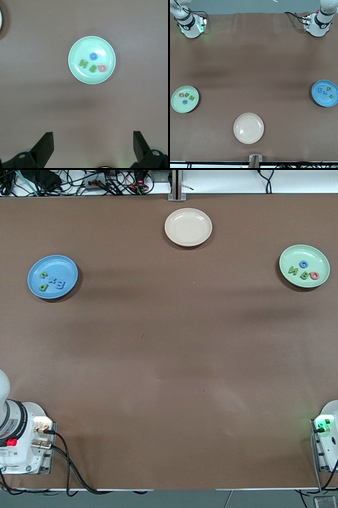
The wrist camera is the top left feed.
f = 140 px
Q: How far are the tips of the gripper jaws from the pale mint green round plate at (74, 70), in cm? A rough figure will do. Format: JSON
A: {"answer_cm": 45}
